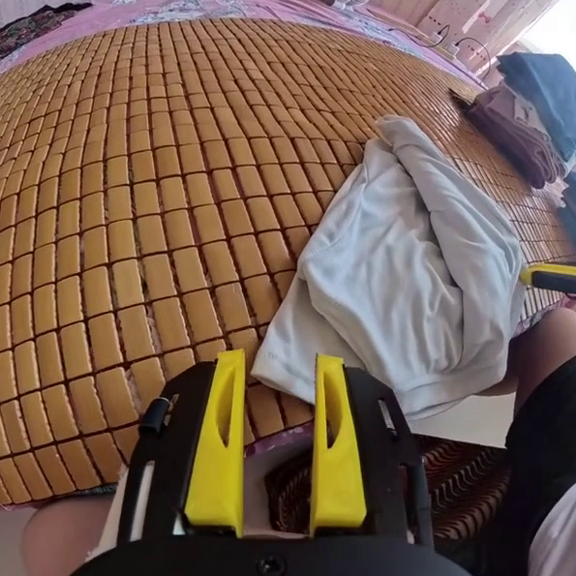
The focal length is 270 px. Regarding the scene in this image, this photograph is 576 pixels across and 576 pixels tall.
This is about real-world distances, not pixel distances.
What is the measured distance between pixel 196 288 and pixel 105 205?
0.126 m

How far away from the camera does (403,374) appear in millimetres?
232

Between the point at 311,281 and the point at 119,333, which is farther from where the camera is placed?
the point at 311,281

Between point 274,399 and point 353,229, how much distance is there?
0.178 meters

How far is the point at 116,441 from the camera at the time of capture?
0.502ft

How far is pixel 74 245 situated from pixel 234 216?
5.84 inches

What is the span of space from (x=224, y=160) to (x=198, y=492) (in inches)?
11.62

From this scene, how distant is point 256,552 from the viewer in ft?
0.121

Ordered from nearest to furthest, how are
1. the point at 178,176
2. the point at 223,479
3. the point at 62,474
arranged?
the point at 223,479 < the point at 62,474 < the point at 178,176

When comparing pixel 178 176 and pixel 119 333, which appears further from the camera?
pixel 178 176

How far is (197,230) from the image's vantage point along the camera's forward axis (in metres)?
0.237

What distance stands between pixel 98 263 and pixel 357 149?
33.3 centimetres

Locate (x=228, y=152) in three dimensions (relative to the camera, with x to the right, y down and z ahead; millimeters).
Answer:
(-62, -151, 284)

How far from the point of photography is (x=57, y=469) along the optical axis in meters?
0.131

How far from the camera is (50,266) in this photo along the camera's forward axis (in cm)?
18.6

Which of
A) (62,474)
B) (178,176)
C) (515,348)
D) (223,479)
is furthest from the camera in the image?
(515,348)

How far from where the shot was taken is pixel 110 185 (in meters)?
0.230

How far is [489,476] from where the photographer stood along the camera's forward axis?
267 millimetres

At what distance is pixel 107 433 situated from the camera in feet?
0.502

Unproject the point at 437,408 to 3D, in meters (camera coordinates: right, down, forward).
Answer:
(0.158, 0.117, 0.241)

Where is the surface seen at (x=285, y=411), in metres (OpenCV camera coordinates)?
(-0.002, 0.097, 0.200)

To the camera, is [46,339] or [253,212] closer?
[46,339]

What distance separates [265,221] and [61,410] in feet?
0.782
